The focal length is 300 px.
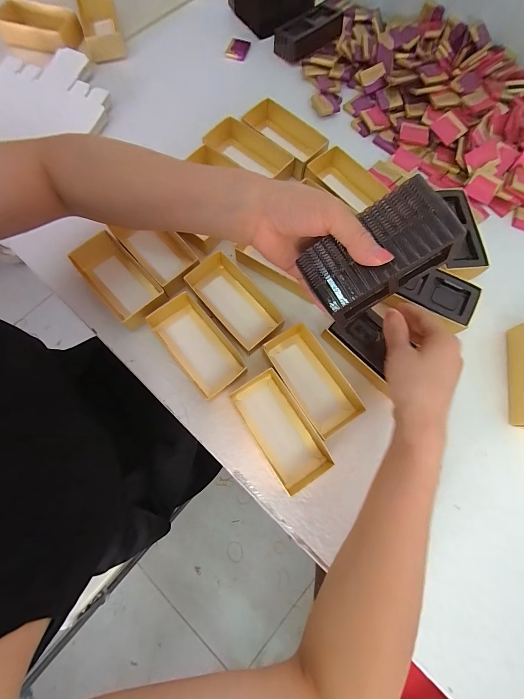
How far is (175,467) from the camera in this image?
0.50 metres

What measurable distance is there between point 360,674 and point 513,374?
318mm

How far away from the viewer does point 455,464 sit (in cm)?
31.9

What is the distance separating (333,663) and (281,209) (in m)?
0.33

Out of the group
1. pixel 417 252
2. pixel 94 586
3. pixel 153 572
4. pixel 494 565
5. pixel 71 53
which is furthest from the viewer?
pixel 153 572

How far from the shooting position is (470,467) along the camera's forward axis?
1.046 ft

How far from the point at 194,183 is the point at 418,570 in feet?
1.11

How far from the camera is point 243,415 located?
12.86 inches

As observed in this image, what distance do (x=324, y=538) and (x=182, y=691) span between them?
16.7 centimetres

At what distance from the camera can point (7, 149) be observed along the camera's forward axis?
24.8cm

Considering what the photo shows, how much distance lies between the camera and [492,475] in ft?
1.05

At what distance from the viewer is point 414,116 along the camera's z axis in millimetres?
442

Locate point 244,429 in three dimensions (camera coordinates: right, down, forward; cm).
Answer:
(-2.1, 8.7, 32.4)

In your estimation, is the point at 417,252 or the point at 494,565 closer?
the point at 417,252

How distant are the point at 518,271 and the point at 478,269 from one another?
80 millimetres

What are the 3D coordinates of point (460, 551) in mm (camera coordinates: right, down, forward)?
(198, 202, 304)

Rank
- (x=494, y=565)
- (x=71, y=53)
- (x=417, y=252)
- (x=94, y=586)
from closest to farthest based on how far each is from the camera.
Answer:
(x=417, y=252) → (x=494, y=565) → (x=71, y=53) → (x=94, y=586)

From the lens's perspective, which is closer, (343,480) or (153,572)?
(343,480)

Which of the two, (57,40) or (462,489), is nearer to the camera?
(462,489)

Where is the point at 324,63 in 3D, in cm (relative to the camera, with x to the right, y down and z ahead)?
(9.7, -45.4, 46.9)

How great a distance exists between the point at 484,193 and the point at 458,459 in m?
0.35

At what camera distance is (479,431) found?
326mm

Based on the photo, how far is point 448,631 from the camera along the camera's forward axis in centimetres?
28.6
